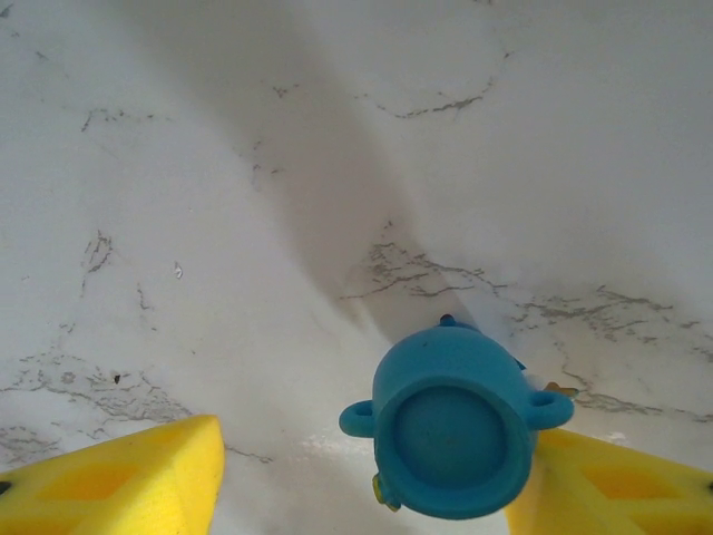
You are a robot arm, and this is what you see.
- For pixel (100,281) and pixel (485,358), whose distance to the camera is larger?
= pixel (100,281)
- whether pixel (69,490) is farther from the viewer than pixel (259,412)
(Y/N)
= N
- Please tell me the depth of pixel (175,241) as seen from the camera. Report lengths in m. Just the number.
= 0.121
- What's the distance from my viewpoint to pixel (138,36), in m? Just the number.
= 0.113
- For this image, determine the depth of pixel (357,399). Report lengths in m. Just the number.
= 0.115
